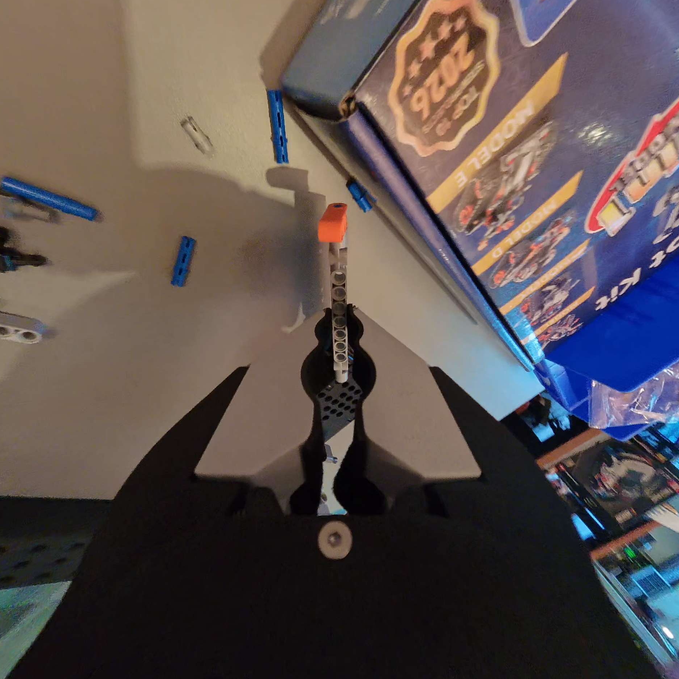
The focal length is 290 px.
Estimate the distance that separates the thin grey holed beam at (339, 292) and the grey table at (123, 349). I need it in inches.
Roughly 4.7 in
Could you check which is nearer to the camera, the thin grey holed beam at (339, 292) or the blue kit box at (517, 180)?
The blue kit box
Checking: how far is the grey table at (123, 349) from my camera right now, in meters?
Roughly 0.154 m
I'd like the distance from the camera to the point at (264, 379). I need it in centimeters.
Roughly 8.9 cm
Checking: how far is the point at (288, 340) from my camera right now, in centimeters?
Roughly 10.6 cm
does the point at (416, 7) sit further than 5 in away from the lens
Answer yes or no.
No
